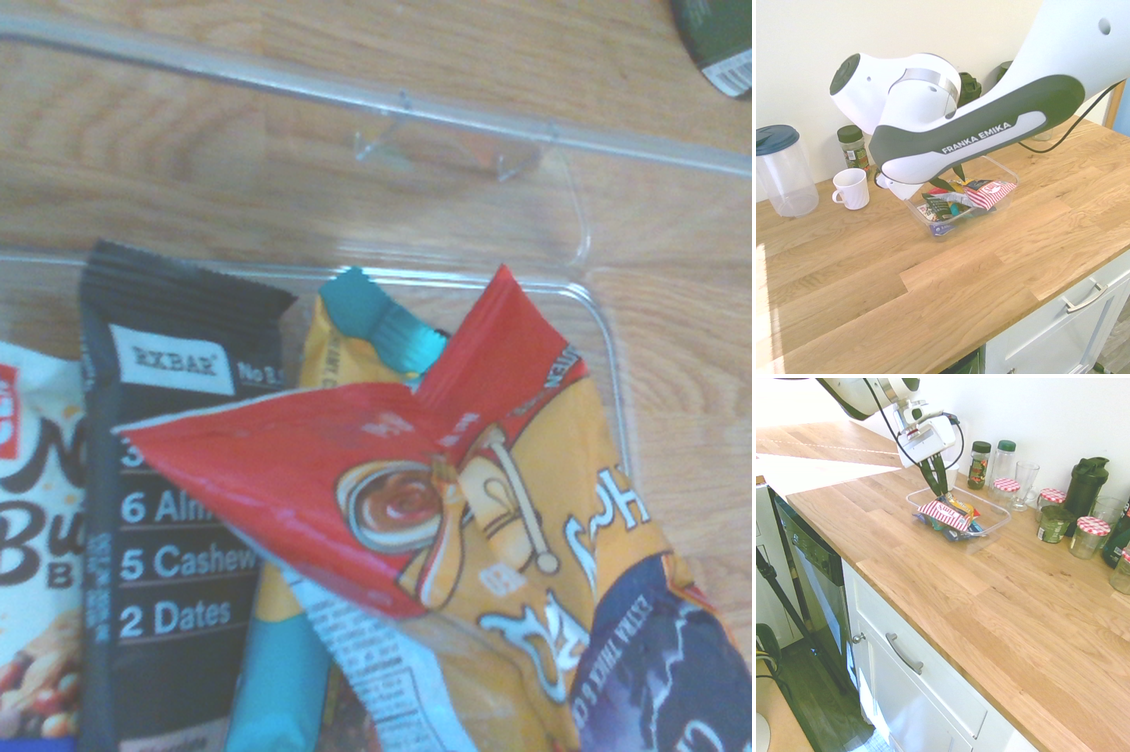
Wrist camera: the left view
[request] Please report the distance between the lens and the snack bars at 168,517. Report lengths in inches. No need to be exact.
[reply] 8
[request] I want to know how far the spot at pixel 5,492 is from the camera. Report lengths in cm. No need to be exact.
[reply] 19
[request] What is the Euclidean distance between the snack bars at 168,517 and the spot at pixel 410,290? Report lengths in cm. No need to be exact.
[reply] 12
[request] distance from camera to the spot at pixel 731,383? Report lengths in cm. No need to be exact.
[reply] 36
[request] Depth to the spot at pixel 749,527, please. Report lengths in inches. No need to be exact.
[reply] 14
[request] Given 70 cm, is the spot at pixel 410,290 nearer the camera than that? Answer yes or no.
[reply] Yes
